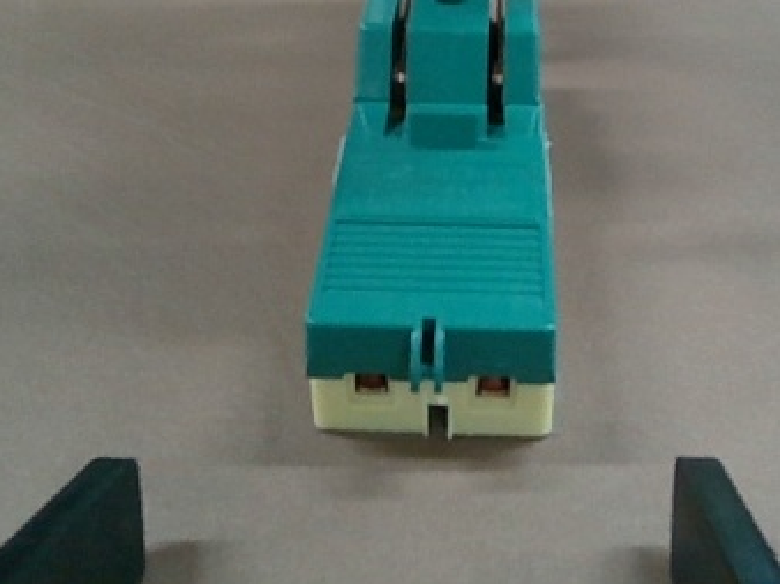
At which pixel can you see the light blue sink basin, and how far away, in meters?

I can't see the light blue sink basin here.

Where in the image do you see the load switch, and how far from the camera (in meters)?

column 435, row 231, 0.167 meters

